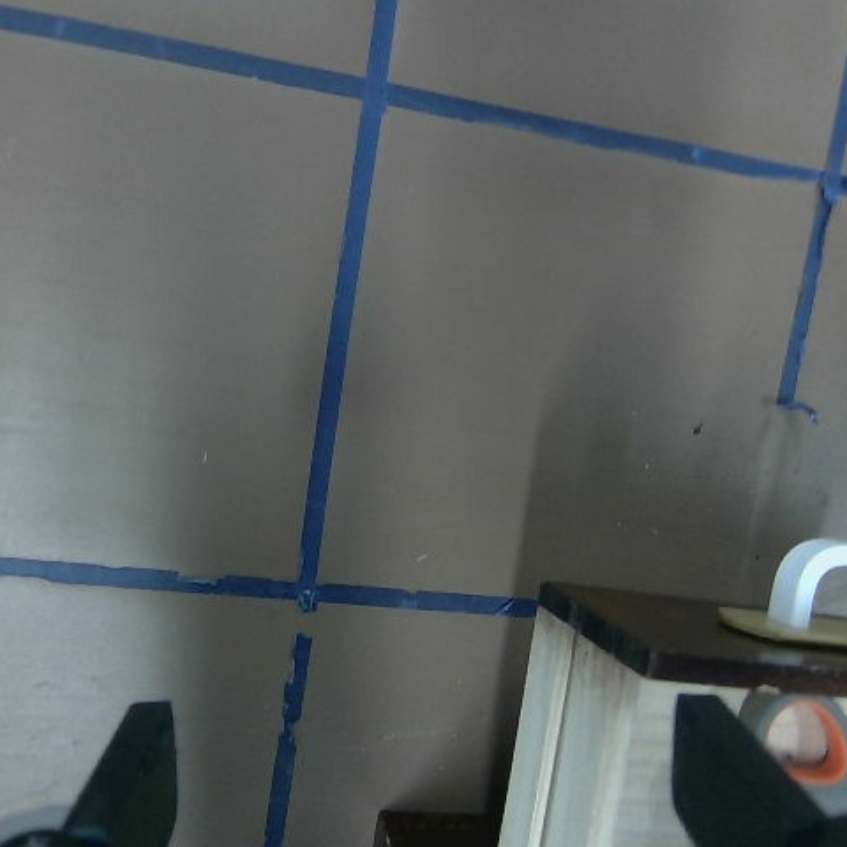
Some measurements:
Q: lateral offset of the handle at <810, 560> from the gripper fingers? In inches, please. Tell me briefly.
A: 5.6 in right to line up with the handle at <810, 560>.
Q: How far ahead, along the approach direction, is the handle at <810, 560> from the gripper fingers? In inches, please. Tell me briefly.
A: 4.7 in from the fingertips.
